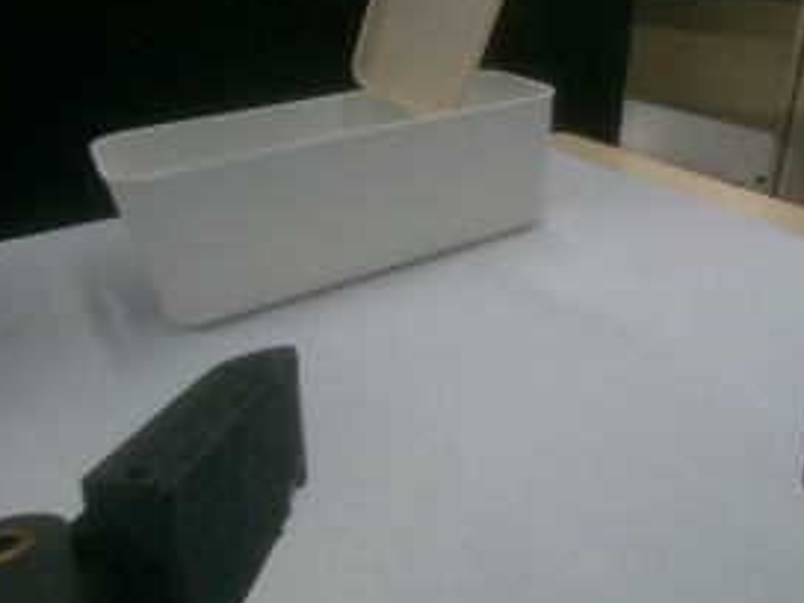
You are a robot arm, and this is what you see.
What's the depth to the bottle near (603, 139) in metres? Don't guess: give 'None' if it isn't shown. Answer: None
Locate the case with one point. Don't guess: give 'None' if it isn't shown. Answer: (427, 39)
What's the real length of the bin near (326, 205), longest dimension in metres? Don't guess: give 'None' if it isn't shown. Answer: 0.254
